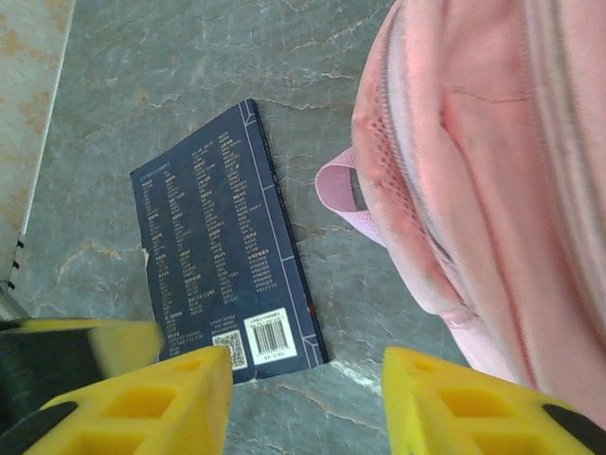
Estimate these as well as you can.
How much distance separates the camera from the point at (565, 330), in centimeters? Round it. Spell it out.
Answer:
ten centimetres
Tell me the distance from the viewpoint to the point at (226, 213). (Unit: centimeters) Round it. Spell it out.
Answer:
twenty-six centimetres
Pick the farther one: the point at (181, 68) or the point at (493, 270).
Answer:
the point at (181, 68)
Looking at this photo, what's the depth of the point at (543, 285), in centimeters? Round it. Spell it out.
Answer:
ten centimetres
